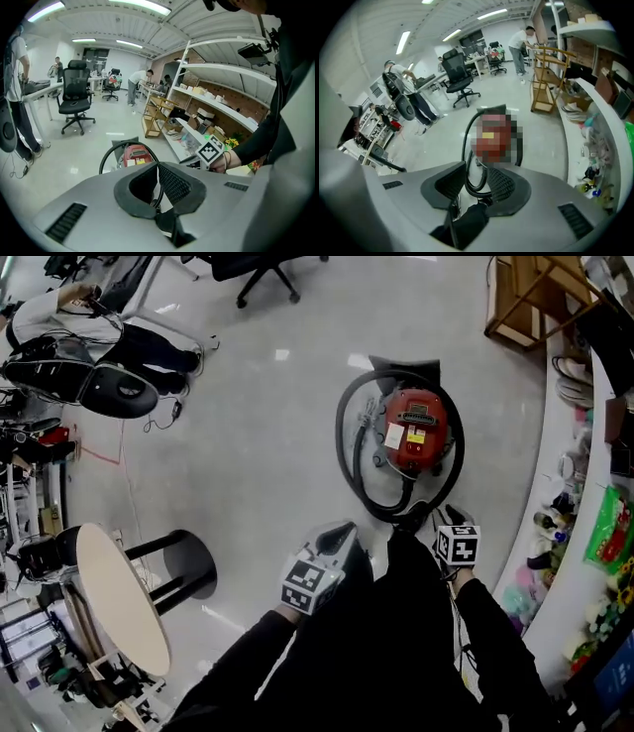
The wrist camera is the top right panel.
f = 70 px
Prompt: Depth estimate for pixel [429, 110], please. I need it in centimetres. No need to be exact.
Response: 137

Prompt: Distance of pixel [447, 98] relative to the hose at [478, 187], in centimetres? No need to be exact.
Response: 238

Prompt: Please tell me the depth of the hose at [478, 187] as seen from the camera. I need it in centimetres. No need to be exact.
Response: 44

Prompt: From the camera, how far is pixel [502, 78], in centimetres? No need to be exact.
Response: 196

Prompt: depth of pixel [448, 106]
I need it in centimetres. No need to be exact.
Response: 187

Prompt: How far back from the lens is pixel [517, 94], in centimetres? No need to be exact.
Response: 127

Prompt: Depth to pixel [447, 98], please. I need it in centimetres. No need to be exact.
Response: 223

Prompt: What's the camera's distance to pixel [522, 163], in centimetres? No need to be exact.
Response: 59

